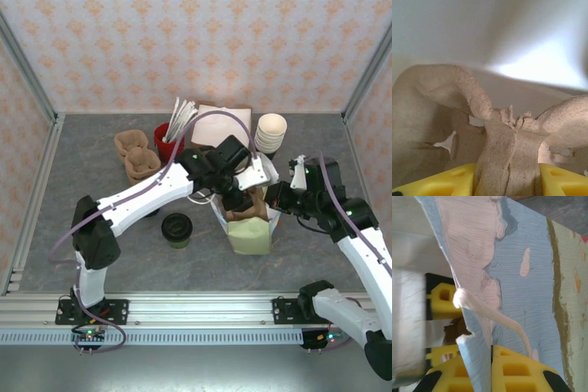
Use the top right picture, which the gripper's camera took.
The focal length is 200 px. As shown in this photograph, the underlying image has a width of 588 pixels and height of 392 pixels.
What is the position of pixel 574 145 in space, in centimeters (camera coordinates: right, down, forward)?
(4.7, 2.6, 10.5)

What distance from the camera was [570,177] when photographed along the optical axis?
71mm

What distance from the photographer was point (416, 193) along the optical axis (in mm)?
65

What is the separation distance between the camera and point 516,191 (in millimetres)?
69

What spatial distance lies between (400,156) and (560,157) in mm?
94

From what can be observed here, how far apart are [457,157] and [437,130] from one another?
0.021 meters

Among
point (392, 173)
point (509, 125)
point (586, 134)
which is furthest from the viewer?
point (392, 173)

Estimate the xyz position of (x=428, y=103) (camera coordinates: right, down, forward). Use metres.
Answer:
(-0.035, 0.003, 0.113)

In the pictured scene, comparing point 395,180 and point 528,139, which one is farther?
point 395,180

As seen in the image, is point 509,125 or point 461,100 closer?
point 509,125

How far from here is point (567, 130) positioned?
0.093 metres

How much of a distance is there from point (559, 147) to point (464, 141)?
56mm

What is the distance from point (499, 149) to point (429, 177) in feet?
0.094

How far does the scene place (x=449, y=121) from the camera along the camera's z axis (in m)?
0.126

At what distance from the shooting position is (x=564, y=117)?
7.6cm

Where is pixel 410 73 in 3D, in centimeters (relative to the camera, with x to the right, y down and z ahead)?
(-3.9, -1.2, 9.7)

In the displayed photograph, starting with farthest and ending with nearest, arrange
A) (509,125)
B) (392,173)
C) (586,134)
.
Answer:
(392,173), (586,134), (509,125)

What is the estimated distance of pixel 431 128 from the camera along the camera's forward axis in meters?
0.122

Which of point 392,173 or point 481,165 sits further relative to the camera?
point 392,173

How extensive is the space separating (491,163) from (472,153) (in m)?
0.042

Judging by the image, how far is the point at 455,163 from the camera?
0.117 m

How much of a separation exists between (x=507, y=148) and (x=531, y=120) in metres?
0.014

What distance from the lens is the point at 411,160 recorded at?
118 millimetres
